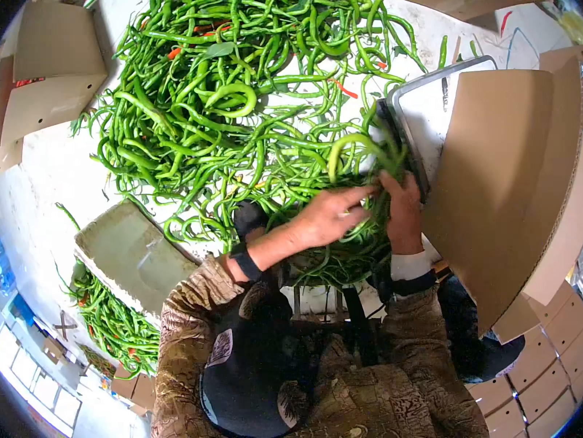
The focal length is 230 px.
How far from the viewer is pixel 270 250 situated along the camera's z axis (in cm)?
31.6

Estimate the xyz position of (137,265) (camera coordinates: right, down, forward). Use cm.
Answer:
(-37.6, 11.8, 44.7)

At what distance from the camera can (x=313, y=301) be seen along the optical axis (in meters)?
0.673

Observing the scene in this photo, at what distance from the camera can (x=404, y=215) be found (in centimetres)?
29.8

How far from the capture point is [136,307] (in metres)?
0.378

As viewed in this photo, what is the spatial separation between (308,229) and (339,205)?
2.18 inches

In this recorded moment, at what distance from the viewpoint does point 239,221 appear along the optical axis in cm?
53.6

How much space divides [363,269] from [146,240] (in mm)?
579

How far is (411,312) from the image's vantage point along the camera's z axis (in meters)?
0.281

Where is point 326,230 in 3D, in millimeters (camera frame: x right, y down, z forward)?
(49, 16, 313)

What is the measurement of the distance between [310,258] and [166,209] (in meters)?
0.424

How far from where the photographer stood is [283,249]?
1.035ft

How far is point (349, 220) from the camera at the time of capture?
316mm

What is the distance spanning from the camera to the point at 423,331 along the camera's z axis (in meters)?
0.266

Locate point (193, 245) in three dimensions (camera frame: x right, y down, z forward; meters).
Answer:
(-0.273, 0.076, 0.583)
